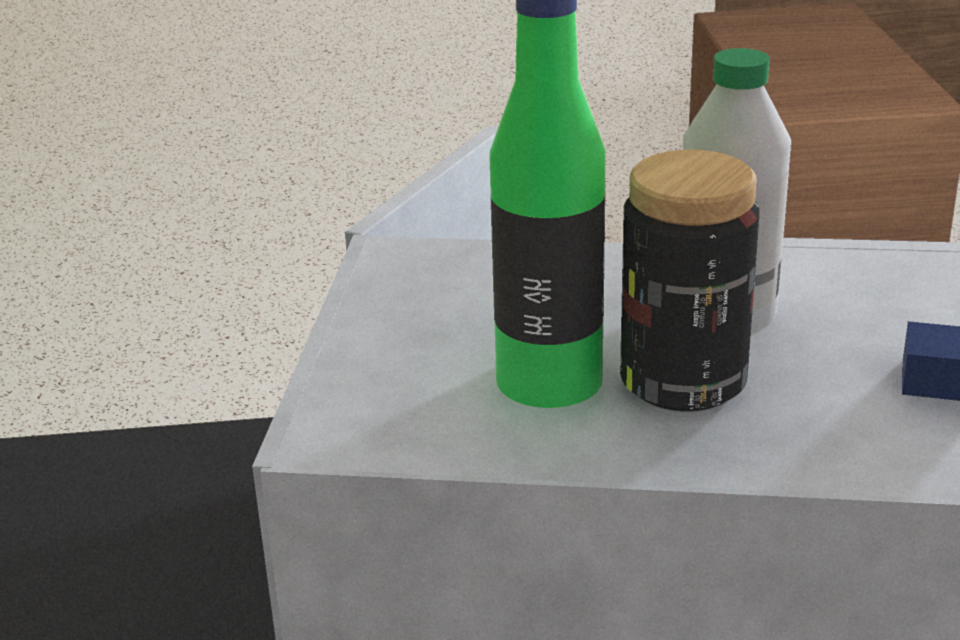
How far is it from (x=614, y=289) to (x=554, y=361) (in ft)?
0.464

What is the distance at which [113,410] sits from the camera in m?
2.779

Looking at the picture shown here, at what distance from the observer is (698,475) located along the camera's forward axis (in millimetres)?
729

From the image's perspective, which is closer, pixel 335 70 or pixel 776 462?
pixel 776 462

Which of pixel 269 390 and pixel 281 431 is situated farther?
pixel 269 390

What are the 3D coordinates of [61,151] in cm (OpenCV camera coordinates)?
(-112.9, -45.5, 389.3)

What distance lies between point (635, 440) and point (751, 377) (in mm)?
91

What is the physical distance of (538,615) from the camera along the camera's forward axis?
0.770 meters

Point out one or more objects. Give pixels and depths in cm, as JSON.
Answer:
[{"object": "bottle", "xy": [548, 219], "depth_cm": 72.9}]

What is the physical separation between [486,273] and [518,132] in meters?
0.214

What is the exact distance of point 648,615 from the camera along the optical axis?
2.495 ft

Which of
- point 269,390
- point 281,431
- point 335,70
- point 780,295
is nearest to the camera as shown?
point 281,431

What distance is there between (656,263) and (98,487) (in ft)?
2.109

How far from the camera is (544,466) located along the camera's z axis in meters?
0.740

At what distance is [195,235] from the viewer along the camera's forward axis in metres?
3.426

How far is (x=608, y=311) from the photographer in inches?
34.49

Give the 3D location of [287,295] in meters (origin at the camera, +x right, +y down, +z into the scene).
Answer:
(-0.421, -0.054, 3.156)

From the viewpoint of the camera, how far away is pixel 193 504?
46.38 inches
